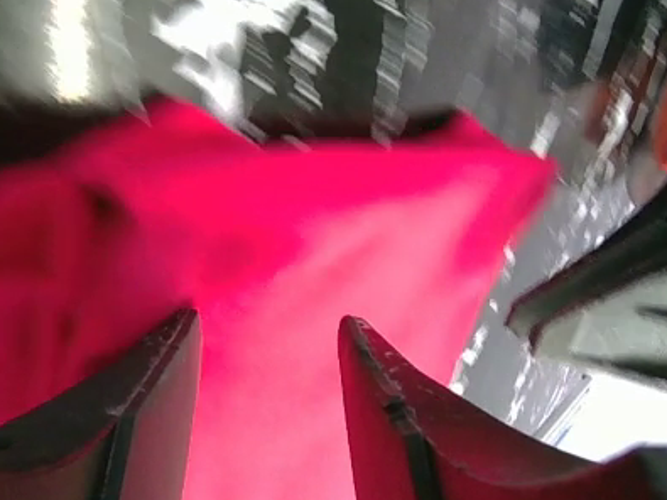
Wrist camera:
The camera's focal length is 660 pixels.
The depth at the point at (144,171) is 0.13 metres.
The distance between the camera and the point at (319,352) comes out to 0.19 metres.
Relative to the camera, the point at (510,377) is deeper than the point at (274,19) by 0.34 metres.
